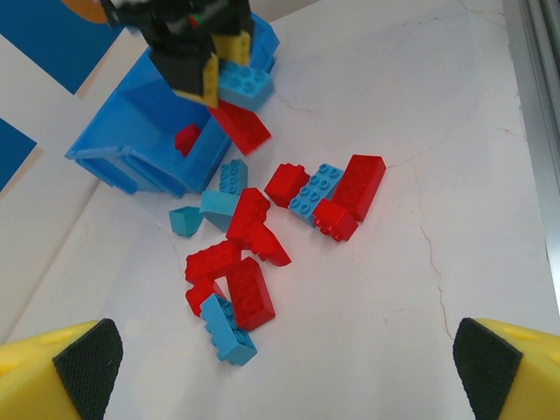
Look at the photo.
**Question:** How much distance lies between the red lego at (360, 181) and the small teal brick at (321, 185), point to point? Answer in mm. A rough figure will do. Leave out the unit.
**Answer:** 43

**Question:** Is the breadth of the red lego at (360, 181) smaller than 47 mm?
**Answer:** Yes

**Question:** Estimate the camera's range to the small teal brick at (321, 185). Answer in mm. A rough figure will do. Leave out the unit.
**Answer:** 354

